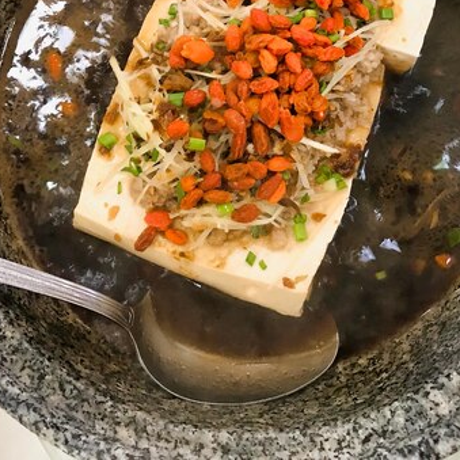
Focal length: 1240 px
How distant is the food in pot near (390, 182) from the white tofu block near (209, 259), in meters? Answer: approx 0.077 meters
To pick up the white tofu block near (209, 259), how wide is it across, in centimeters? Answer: About 9.3 centimeters, judging by the image.
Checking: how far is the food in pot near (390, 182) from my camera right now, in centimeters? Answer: 48.0 centimeters or so.
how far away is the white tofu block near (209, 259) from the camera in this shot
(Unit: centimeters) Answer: I'd estimate 46.1 centimeters.
